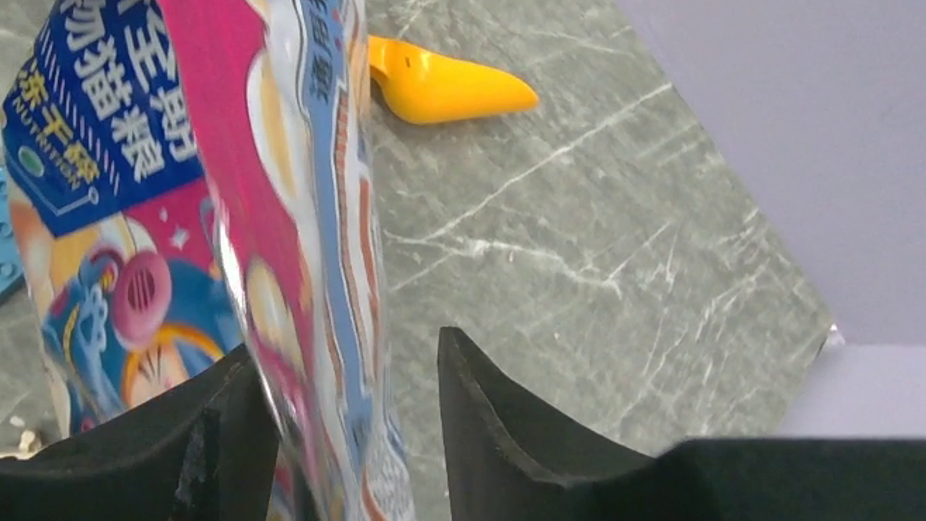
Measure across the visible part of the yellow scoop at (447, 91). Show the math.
Actual span ≈ 4.5 cm
Edge pixels: (438, 123), (457, 59)
Span in the image = √((457 - 438)² + (123 - 59)²) = 67 px
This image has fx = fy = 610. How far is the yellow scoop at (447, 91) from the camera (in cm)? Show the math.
Depth = focal length · actual span / span in the image = 610 · 4.5 / 67 = 41.0 cm
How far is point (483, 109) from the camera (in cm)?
43.8
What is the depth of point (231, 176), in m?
0.117
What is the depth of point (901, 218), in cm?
53.7
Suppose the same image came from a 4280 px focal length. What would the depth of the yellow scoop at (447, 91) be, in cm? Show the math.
Depth = focal length · actual span / span in the image = 4280 · 4.5 / 67 = 287.5 cm
